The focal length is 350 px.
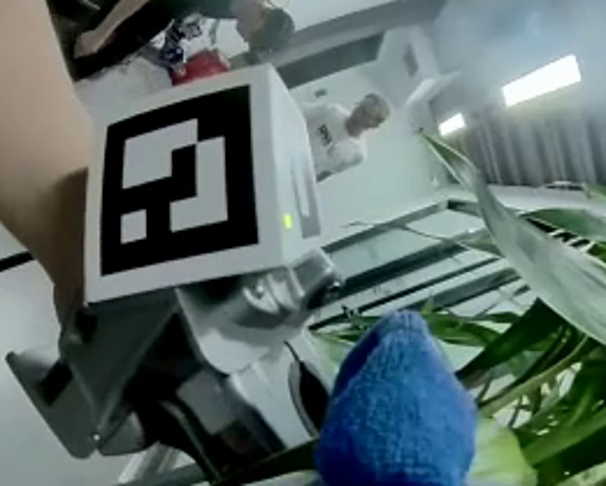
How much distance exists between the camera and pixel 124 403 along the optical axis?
0.358 ft

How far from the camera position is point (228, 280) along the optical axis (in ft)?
0.358

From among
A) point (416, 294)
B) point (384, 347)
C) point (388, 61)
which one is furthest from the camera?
point (388, 61)

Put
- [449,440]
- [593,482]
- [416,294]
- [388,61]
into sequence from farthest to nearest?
[388,61] → [416,294] → [593,482] → [449,440]

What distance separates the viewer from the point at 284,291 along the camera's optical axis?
125mm

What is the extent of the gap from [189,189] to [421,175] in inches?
223.95

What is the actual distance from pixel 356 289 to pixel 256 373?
271.3 cm

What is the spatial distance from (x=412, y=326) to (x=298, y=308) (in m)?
0.049

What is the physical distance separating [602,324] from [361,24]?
15.076ft

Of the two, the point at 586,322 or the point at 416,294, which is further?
the point at 416,294

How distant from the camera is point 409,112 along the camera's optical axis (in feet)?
17.188

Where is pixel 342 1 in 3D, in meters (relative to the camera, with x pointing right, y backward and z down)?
(0.308, -3.624, -2.685)

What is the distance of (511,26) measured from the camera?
2.783 m

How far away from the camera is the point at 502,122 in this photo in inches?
147.65

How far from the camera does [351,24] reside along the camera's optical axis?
390.9 cm

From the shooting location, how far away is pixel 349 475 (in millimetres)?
70

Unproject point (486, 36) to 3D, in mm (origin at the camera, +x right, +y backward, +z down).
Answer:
(1847, -3299, -2355)

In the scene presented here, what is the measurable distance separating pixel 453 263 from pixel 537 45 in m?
2.211

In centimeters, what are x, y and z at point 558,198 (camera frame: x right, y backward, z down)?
(222.6, -260.4, -48.0)

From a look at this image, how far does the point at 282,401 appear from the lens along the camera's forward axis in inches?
4.53

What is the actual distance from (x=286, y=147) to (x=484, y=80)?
463.8 centimetres

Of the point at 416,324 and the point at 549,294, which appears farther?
the point at 549,294
